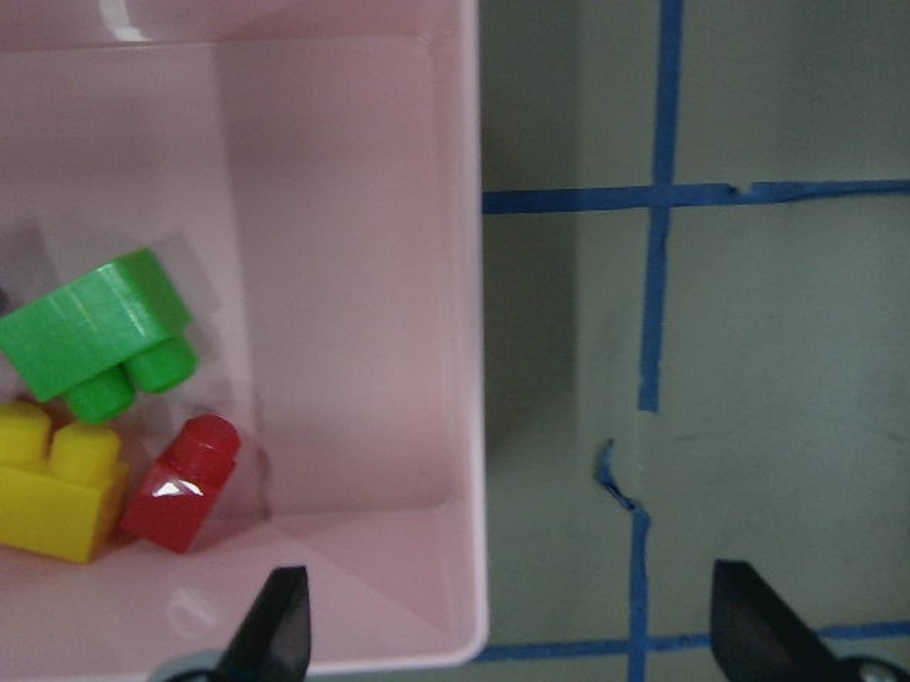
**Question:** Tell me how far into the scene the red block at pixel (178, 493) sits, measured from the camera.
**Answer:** around 29.3 centimetres

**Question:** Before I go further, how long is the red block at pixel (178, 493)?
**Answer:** around 6.2 centimetres

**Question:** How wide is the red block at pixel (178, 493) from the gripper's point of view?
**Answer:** around 3.1 centimetres

